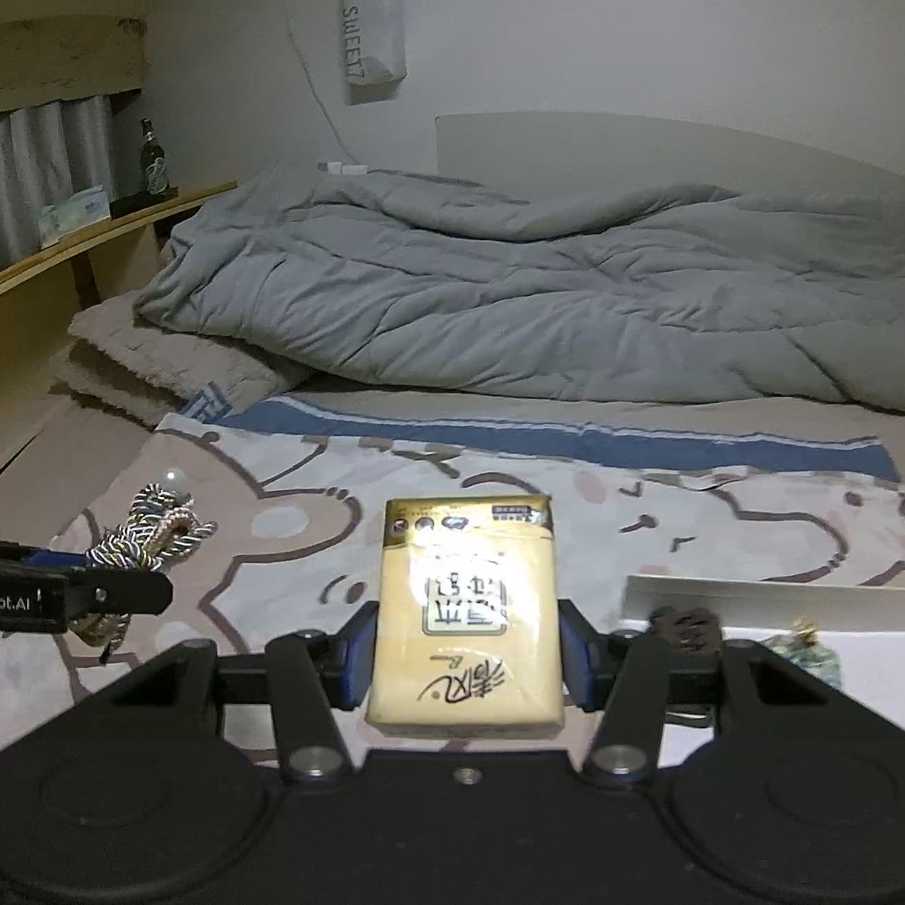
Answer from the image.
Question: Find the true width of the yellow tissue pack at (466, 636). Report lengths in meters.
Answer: It measures about 0.042 m.

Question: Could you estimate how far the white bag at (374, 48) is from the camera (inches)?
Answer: I'd estimate 31.1 in.

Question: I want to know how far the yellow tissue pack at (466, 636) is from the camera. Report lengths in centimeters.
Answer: Around 11.6 cm.

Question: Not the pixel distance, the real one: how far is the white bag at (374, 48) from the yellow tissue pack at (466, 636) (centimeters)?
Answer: Somewhere around 118.6 cm.

